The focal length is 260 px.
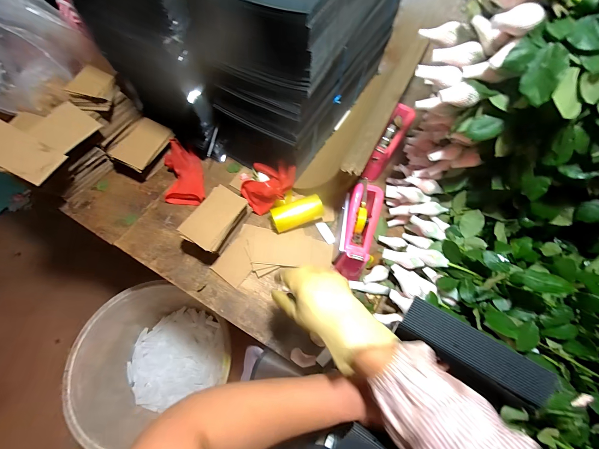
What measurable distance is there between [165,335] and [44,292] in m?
0.76

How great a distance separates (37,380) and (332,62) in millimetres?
1808

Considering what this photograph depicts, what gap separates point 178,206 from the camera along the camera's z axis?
66.4 cm

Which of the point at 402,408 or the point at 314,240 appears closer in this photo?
the point at 402,408

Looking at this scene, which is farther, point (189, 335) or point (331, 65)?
point (189, 335)

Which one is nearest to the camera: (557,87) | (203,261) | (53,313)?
(557,87)

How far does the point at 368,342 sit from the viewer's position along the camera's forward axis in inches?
12.29

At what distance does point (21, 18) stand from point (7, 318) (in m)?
1.54

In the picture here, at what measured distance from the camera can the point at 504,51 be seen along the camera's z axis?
360mm

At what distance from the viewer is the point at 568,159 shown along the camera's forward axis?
1.330 ft

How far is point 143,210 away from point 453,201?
73.3 cm

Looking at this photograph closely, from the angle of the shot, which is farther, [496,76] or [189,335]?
[189,335]

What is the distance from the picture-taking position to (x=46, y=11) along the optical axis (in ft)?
2.11

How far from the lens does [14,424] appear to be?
115.0 cm

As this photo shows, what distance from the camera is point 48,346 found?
125.6cm

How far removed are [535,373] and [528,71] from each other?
41.6 cm

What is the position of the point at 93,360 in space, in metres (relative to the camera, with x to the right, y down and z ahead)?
(-0.760, 0.502, 0.949)

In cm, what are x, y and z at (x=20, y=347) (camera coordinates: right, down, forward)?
(-140.2, 61.7, 129.1)

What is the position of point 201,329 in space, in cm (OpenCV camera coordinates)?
(-46.3, 49.7, 121.9)

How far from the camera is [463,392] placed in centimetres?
29.4

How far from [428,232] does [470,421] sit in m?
0.37

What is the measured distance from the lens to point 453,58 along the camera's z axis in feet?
1.31

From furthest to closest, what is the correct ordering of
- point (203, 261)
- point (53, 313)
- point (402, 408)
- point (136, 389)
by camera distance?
1. point (53, 313)
2. point (136, 389)
3. point (203, 261)
4. point (402, 408)
